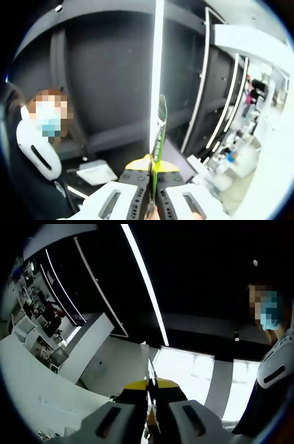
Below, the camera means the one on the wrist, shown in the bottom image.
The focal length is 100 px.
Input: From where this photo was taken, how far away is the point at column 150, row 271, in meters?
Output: I'd say 1.540 m.
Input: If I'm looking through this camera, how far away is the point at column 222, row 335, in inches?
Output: Roughly 71.7 in from the viewpoint.
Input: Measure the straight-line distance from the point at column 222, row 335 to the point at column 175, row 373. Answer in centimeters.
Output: Looks like 158.5 cm.
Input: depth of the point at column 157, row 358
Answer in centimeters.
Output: 288.0 cm from the camera.
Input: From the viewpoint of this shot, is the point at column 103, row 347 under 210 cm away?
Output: No.
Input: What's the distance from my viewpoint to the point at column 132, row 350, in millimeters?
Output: Depth: 3273 mm.
